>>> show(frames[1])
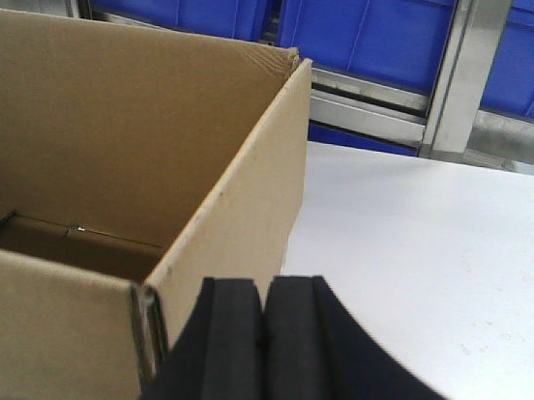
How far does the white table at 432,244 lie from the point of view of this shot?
Approximately 23.1 inches.

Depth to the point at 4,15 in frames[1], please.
The camera is 16.1 inches from the point at 4,15 in frames[1].

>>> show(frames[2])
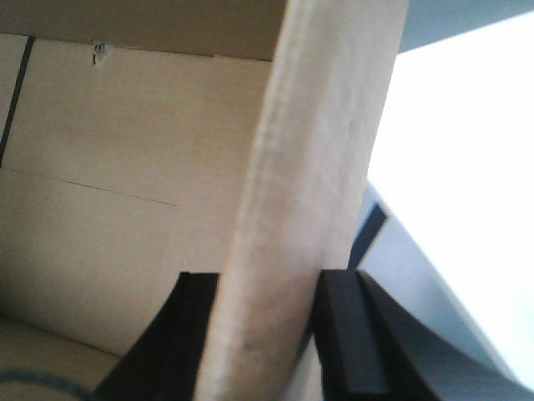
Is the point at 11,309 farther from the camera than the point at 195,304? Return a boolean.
True

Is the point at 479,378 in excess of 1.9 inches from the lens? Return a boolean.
True

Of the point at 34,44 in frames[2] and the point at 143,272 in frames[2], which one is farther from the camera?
I'd go with the point at 34,44 in frames[2].

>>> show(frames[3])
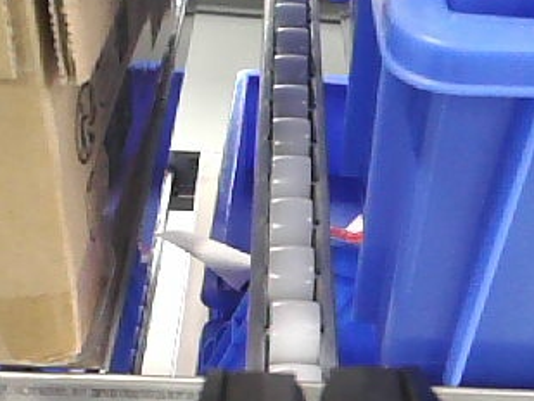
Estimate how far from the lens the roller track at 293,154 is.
Maybe 19.6 inches.

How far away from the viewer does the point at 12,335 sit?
Approximately 12.7 inches.

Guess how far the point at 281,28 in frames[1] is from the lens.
It's about 29.8 inches away.

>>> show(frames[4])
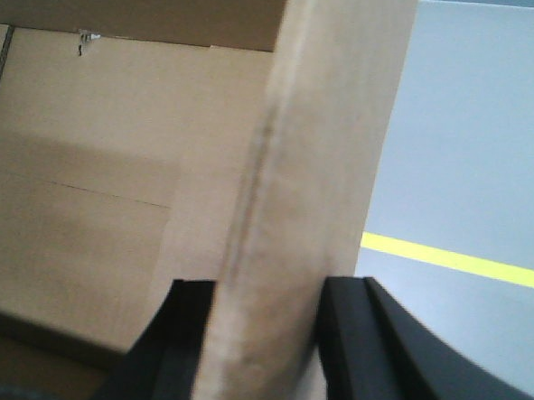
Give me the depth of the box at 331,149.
The camera is 3.8 inches from the box at 331,149.

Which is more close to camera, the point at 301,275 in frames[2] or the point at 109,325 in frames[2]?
The point at 301,275 in frames[2], I think.

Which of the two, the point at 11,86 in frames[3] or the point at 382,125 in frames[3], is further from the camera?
It would be the point at 382,125 in frames[3].

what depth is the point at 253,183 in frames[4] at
Roughly 2.8 inches.

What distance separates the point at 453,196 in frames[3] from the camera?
Estimated at 11.0 inches.

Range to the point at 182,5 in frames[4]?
Estimated at 11.3 inches.

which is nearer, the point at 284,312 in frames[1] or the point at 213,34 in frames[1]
The point at 284,312 in frames[1], it seems.

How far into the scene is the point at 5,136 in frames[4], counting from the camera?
15.5 inches.

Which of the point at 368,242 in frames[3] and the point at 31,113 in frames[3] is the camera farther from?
It's the point at 368,242 in frames[3].

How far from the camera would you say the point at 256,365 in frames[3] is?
Depth: 14.4 inches.

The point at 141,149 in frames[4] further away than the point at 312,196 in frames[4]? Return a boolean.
True

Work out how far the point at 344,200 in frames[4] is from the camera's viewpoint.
Looks like 5.1 inches.

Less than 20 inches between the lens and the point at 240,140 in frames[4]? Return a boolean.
True

